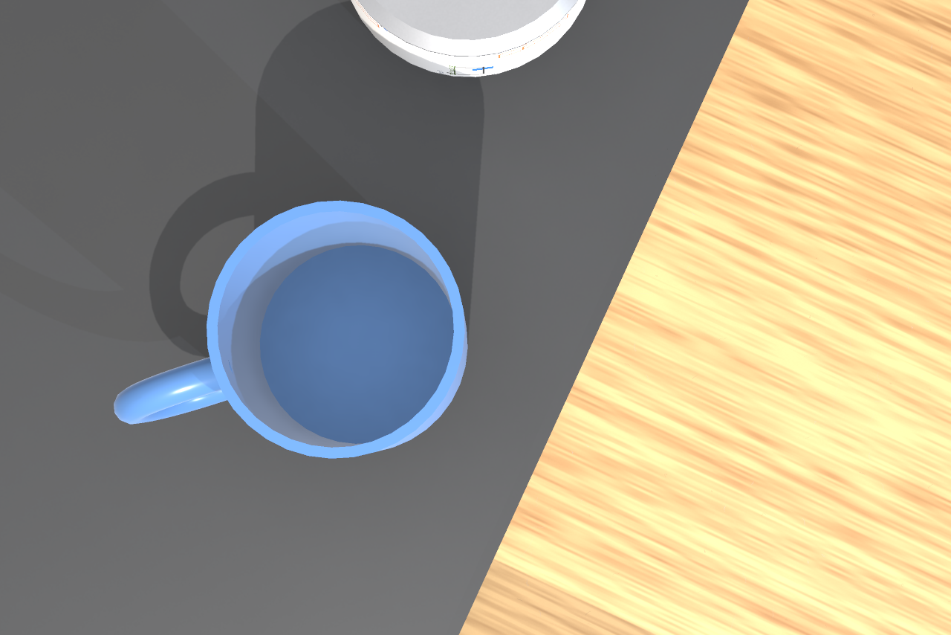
Depth estimate for the point at <273, 447>, please. I need it in cm. A rough figure will do. Relative to the camera, the point at <273, 447> sits at a depth of 47 cm.
How long would a straight line from the point at <909, 68> to the mug at <324, 335> be? I need it in cm. A rough figure will do. Going straight from the point at <909, 68> to the mug at <324, 335> covers 59 cm.
So how far away from us is the point at <236, 122> in this picture? I need it in cm. A rough figure will do. The distance between the lens and the point at <236, 122> is 47 cm.
Find which of the mug at <324, 335> and the point at <724, 566> lies farther from the camera. Comparing the point at <724, 566> and the mug at <324, 335>, the more distant object is the point at <724, 566>.
Checking: how far is the point at <909, 68> from my camera right now? I need it in cm. A rough figure will do. In camera coordinates, the point at <909, 68> has a depth of 92 cm.
Estimate the distance that separates the point at <87, 613> and the point at <236, 122>. I need it in cm. A rough figure will do. The actual distance between the point at <87, 613> and the point at <236, 122> is close to 17 cm.
Along the viewing direction, how far away is the point at <510, 120>? I need it in cm. A rough figure will do. The camera's distance to the point at <510, 120> comes out to 47 cm.
Give the depth of the point at <42, 514> relative to the camera. I need it in cm. A rough figure will do. The distance between the lens and the point at <42, 514> is 46 cm.
